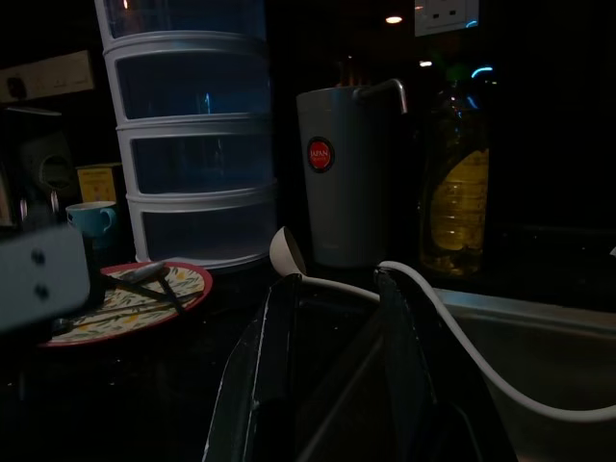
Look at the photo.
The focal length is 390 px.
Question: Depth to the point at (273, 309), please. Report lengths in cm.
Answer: 8.6

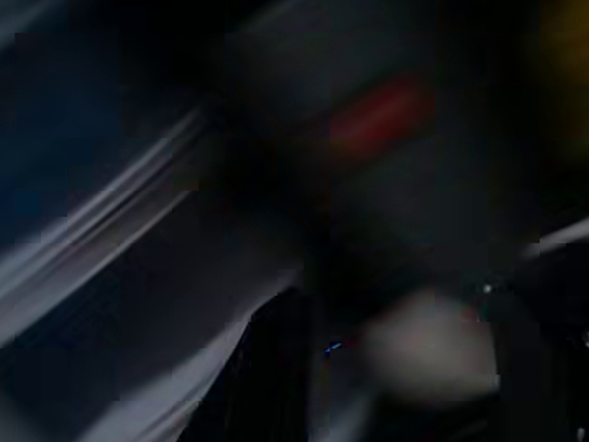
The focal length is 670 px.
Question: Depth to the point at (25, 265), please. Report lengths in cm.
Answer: 31.0

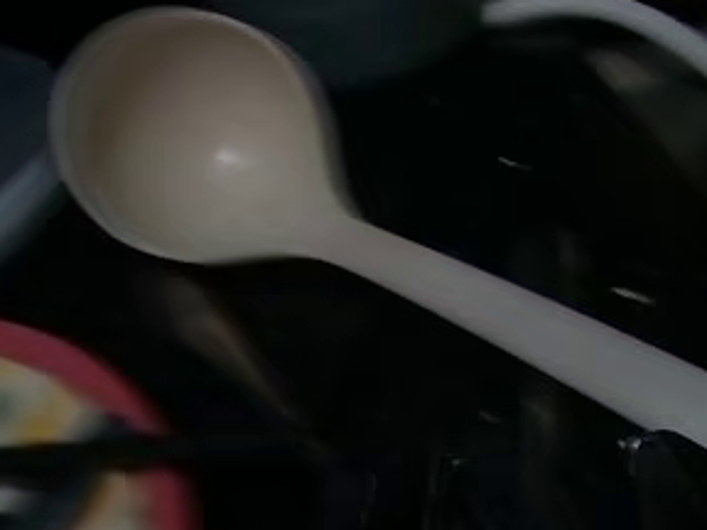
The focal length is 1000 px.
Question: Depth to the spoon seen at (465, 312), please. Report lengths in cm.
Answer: 23.7

